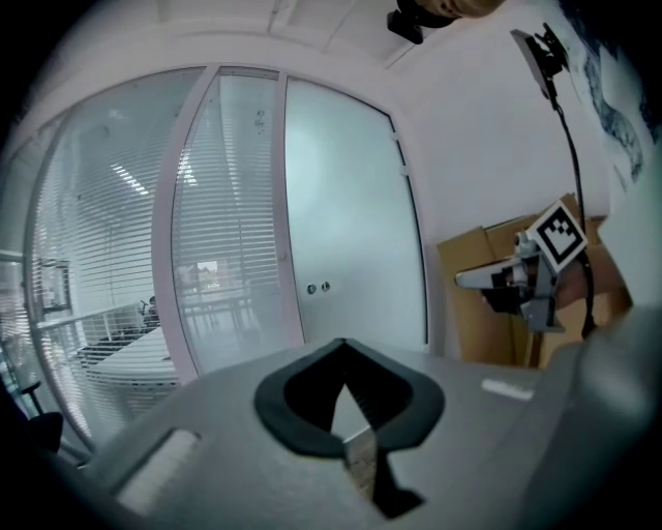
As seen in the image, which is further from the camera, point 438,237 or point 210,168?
point 438,237

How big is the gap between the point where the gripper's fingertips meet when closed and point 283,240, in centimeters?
49.9

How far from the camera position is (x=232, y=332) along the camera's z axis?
452 millimetres

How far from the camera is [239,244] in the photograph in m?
0.49

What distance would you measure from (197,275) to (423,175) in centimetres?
142.4

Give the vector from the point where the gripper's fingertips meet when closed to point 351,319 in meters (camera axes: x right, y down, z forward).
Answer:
(0.065, 0.207, 0.579)

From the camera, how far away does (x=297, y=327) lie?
545mm

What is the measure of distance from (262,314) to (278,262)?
19.5 cm

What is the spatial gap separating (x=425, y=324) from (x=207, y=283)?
3.968 feet

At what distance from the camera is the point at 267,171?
0.54m

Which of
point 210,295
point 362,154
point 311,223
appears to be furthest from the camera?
point 362,154

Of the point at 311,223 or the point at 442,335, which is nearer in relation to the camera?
the point at 311,223

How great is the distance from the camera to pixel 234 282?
47.3 cm

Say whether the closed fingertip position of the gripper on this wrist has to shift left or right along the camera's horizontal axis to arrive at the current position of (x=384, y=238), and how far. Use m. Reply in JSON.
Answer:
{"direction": "right", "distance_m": 0.256}

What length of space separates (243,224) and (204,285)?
24.9 cm

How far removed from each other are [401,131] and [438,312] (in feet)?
4.54

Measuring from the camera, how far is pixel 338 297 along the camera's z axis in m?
0.67

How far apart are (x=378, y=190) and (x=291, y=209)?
1.691 ft

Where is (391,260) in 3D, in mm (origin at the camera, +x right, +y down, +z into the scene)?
(308, -13, 824)

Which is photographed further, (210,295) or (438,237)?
(438,237)

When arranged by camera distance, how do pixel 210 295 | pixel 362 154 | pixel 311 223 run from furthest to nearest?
pixel 362 154 > pixel 311 223 > pixel 210 295

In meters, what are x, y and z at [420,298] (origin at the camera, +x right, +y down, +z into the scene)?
(0.550, 0.233, 0.922)

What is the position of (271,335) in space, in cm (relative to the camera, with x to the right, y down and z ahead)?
(-23.1, 26.6, 51.2)

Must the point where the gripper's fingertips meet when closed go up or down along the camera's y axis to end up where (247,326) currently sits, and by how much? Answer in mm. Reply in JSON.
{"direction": "down", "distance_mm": 170}

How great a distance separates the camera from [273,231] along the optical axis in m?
0.54

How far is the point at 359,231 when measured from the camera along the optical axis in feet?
2.44

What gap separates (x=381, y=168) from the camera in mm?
852
